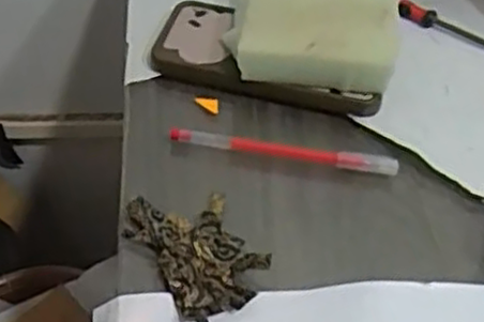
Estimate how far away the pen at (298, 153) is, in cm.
47.7
